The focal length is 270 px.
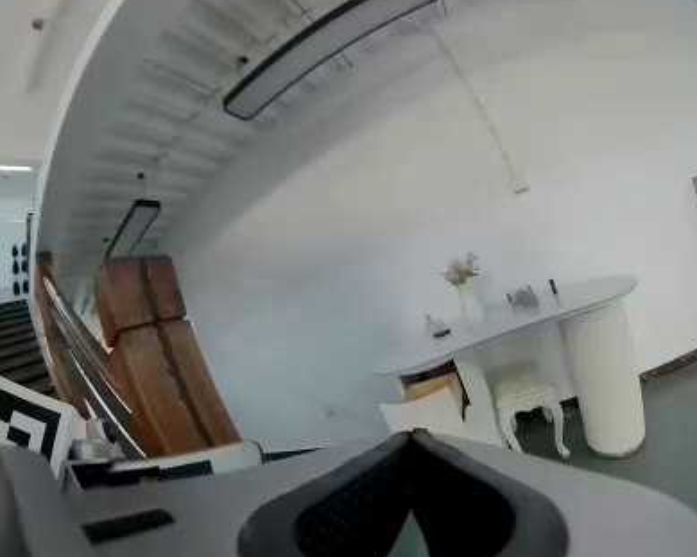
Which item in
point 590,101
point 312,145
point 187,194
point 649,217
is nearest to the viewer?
point 649,217

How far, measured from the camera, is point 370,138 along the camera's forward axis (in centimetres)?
160.7

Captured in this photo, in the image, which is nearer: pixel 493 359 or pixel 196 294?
pixel 493 359

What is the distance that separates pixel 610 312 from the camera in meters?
0.669

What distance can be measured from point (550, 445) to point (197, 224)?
3.171 metres

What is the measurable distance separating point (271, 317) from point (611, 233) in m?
2.275

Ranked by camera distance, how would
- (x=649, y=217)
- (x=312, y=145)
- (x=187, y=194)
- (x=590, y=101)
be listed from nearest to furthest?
(x=649, y=217) → (x=590, y=101) → (x=312, y=145) → (x=187, y=194)

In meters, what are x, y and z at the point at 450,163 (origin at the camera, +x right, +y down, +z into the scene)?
(0.539, -0.647, 1.371)

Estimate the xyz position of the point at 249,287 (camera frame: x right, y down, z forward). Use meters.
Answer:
(-0.791, 0.066, 2.193)

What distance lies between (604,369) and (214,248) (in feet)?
9.212

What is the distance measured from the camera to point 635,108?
0.814m

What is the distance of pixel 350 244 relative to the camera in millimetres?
1713

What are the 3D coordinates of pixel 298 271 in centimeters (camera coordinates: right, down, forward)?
(-35.1, -5.1, 193.0)

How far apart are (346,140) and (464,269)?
3.878 feet

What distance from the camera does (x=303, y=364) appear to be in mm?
1975

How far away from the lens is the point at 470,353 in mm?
1033

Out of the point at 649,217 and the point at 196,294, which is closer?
the point at 649,217

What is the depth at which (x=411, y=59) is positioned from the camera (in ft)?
4.739

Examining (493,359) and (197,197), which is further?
(197,197)

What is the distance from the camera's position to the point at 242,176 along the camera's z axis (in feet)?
7.153

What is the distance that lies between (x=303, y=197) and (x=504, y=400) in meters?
1.710

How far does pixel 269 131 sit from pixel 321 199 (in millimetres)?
798

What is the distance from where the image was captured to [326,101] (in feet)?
5.760
